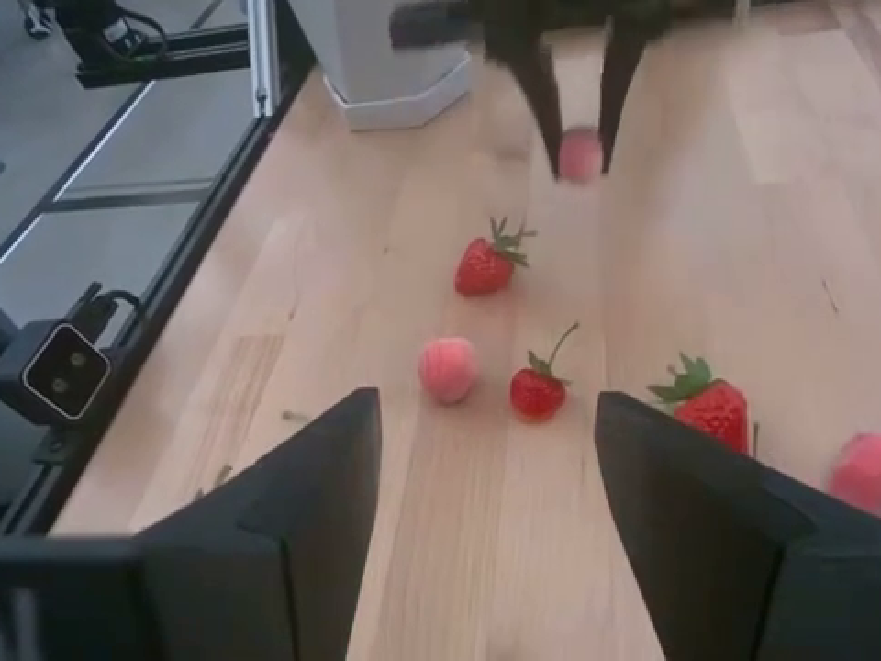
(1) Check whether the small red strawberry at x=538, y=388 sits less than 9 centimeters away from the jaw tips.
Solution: no
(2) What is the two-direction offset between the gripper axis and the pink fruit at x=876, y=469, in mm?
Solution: right: 159 millimeters and down: 75 millimeters
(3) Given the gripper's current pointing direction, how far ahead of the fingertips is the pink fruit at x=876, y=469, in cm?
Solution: 10 centimeters
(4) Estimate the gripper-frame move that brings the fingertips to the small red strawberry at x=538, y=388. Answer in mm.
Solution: right: 38 millimeters, down: 73 millimeters and forward: 165 millimeters
